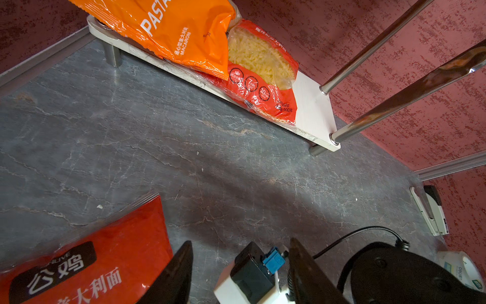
If the image were mistakenly rotated 180 degrees, which side of centre would the red spaghetti pack at x=110, y=264 land on, right or left?
Options: right | left

right

If the hand sits mid-frame, which side of it, right or left, has more room to spare because of the red spaghetti pack at x=110, y=264?
Options: left | right

right

